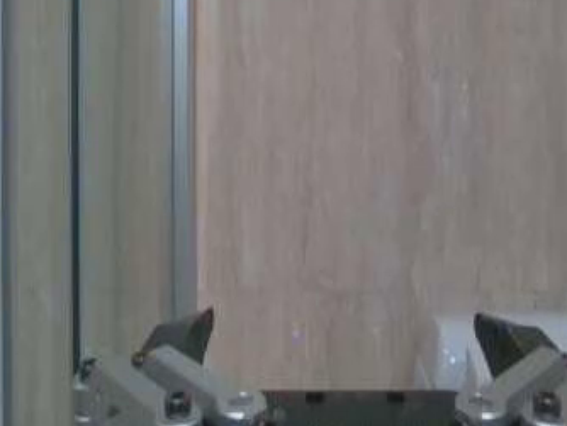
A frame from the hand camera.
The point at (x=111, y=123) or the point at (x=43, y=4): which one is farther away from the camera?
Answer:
the point at (x=111, y=123)
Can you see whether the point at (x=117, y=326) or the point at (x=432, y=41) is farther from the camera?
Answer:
the point at (x=432, y=41)
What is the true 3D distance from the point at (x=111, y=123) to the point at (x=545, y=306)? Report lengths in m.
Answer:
roughly 0.701 meters
